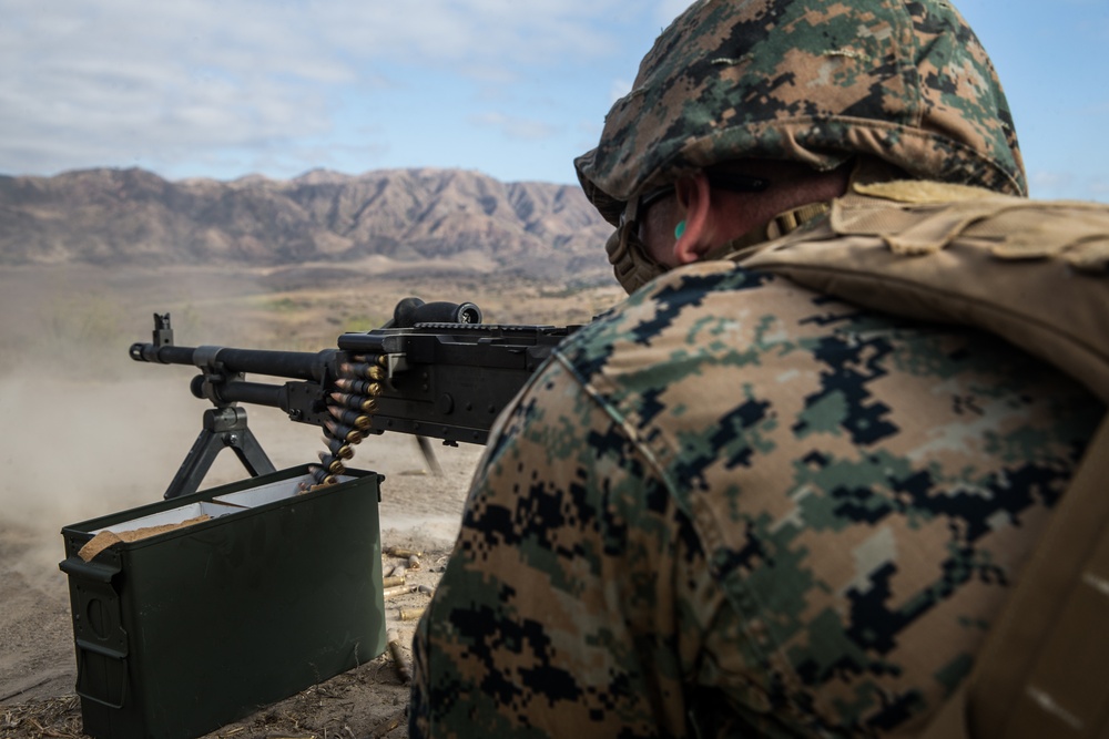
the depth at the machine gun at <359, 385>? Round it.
Approximately 1.8 m.

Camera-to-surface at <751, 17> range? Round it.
Approximately 1.1 m.

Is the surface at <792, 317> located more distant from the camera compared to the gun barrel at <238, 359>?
No.

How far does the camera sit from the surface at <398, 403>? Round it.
Approximately 1.8 m.

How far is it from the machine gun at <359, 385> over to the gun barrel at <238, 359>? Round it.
Approximately 0.4 m.

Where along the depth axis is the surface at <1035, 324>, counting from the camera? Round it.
Approximately 0.9 m.

